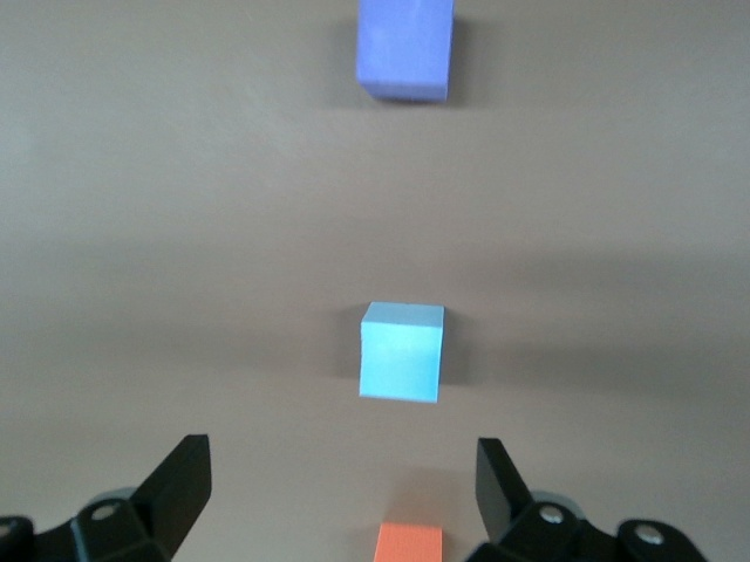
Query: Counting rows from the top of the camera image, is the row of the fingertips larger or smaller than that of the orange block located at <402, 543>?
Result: smaller
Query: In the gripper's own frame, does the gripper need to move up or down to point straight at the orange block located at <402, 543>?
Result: down
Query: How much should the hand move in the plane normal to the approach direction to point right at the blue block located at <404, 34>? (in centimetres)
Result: right: 3.0, up: 20.5
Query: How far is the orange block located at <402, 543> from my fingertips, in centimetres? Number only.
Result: 31.9
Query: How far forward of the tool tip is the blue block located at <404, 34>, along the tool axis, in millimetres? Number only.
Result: 153
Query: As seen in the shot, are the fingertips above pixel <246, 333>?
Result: no
